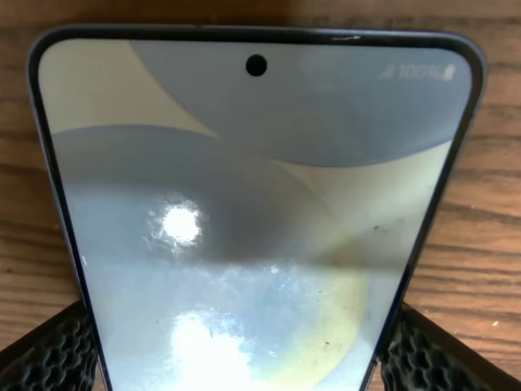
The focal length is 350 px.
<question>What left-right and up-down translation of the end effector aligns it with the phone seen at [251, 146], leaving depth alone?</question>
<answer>Roughly 5 millimeters to the right and 52 millimeters up.</answer>
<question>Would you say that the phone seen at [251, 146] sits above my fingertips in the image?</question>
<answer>Yes.</answer>
